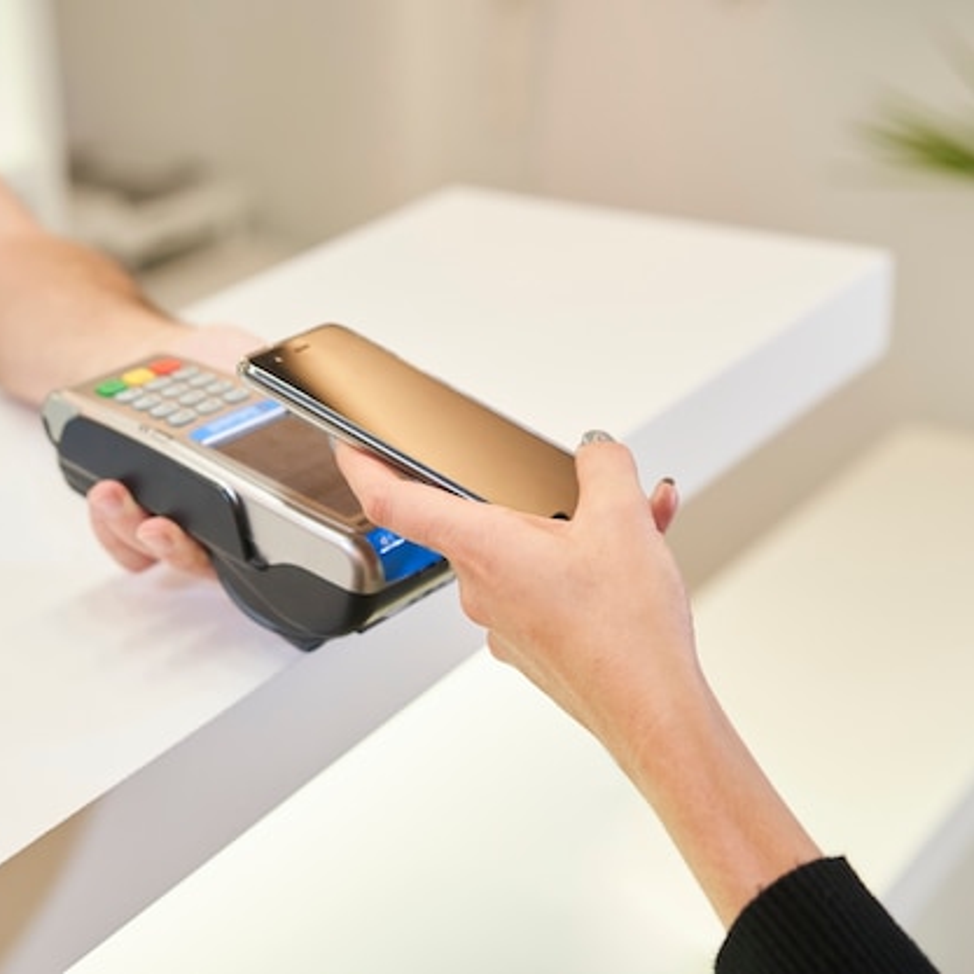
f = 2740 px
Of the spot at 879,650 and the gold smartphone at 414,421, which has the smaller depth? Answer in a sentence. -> Of the spot at 879,650 and the gold smartphone at 414,421, the camera is closer to the gold smartphone at 414,421.
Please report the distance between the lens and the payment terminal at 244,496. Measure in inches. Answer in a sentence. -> Along the camera's viewing axis, the payment terminal at 244,496 is 41.0in out.
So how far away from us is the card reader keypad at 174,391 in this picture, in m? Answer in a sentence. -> Along the camera's viewing axis, the card reader keypad at 174,391 is 1.126m out.
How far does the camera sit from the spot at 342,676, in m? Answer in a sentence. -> From where the picture was taken, the spot at 342,676 is about 1.096m away.
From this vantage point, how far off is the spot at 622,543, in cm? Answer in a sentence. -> Seen from the camera, the spot at 622,543 lies at a depth of 94.5cm.
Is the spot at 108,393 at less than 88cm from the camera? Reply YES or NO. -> NO
